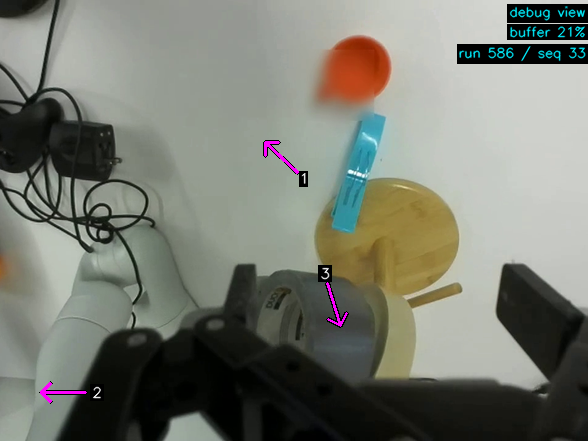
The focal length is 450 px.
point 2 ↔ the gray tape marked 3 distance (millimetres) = 298
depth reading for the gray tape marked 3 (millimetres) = 302
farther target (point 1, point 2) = point 1
